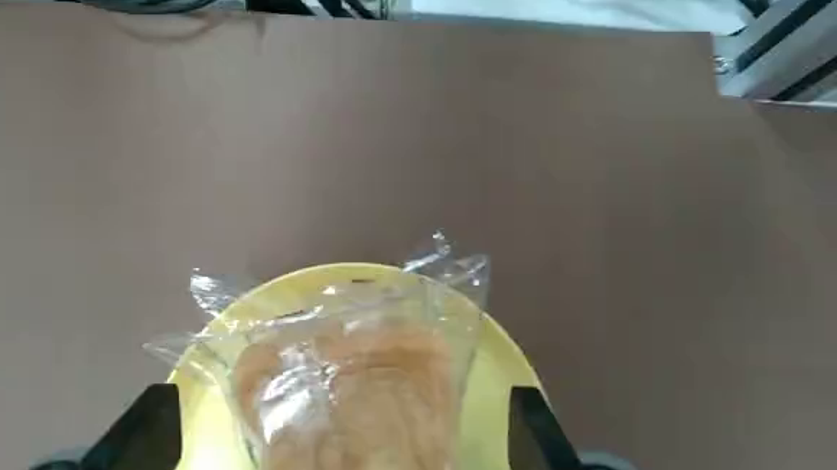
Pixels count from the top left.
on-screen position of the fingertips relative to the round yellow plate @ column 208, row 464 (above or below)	Above
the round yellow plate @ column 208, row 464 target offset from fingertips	Left: 72 mm / down: 80 mm / forward: 94 mm
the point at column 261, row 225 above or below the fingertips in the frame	Above
